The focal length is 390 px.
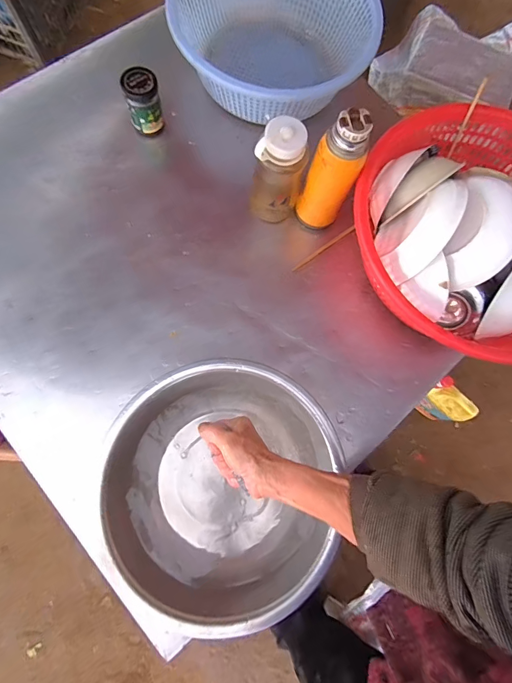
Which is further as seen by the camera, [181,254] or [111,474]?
[181,254]

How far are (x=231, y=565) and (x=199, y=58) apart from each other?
820 mm

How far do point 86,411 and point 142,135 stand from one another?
544 millimetres

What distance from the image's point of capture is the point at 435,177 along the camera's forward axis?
1.937 ft

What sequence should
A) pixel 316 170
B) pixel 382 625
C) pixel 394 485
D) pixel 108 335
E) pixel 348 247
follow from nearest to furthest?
1. pixel 394 485
2. pixel 382 625
3. pixel 316 170
4. pixel 108 335
5. pixel 348 247

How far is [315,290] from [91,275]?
41.4 cm

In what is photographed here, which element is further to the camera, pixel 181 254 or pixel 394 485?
pixel 181 254

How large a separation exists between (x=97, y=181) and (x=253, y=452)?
0.601 meters

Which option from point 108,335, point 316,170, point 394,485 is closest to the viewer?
point 394,485

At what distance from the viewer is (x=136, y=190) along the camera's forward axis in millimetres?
735

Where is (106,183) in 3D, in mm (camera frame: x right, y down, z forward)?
(-293, -310, 735)

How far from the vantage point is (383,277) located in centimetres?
57.9

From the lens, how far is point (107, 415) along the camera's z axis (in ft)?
2.167

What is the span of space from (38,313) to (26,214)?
203 mm

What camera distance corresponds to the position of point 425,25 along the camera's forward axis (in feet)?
3.706

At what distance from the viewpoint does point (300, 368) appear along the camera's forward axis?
69.9 cm

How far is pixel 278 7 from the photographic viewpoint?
2.601 ft

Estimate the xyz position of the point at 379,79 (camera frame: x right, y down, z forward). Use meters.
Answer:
(0.390, -0.829, 1.155)

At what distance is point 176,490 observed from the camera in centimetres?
62.2

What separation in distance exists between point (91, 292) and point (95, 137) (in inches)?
13.02

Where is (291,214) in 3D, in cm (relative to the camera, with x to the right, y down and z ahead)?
(7.0, -25.3, 74.9)

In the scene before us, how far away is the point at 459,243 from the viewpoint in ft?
1.848

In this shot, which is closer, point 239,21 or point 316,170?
point 316,170
